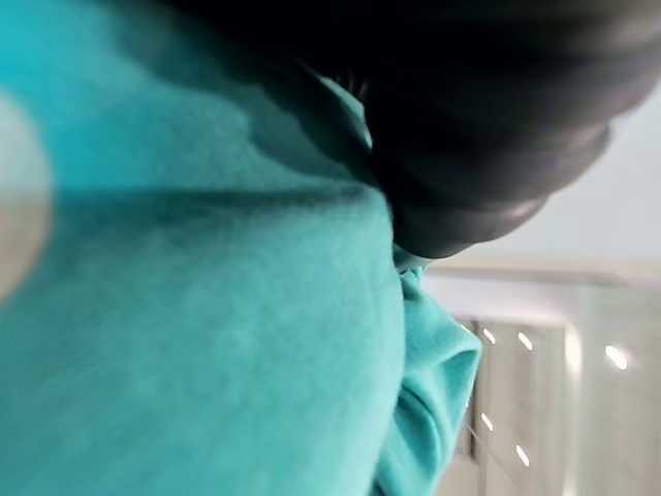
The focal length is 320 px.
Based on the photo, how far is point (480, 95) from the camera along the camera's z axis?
5.5 cm

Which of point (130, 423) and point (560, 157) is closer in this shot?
point (130, 423)

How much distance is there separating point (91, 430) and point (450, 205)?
0.247 ft

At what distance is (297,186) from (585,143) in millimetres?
55

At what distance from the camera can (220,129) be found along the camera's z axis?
6.1cm

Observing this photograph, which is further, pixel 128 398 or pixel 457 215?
pixel 457 215

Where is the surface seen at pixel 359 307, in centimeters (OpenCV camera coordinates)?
(0.4, 0.8, 6.4)

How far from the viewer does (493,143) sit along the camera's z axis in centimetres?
6.1

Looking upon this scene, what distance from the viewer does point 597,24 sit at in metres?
0.044

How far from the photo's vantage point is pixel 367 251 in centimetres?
6.8

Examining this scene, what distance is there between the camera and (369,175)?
74mm

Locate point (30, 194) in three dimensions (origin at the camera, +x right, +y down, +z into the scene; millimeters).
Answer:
(-45, -10, 47)

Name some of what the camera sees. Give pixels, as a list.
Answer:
- teal cloth (207,310)

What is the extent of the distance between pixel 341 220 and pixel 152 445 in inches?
1.83

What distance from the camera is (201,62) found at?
63 mm

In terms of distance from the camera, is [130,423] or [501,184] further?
[501,184]

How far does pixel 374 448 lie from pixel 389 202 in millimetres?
55

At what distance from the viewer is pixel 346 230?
6.5cm
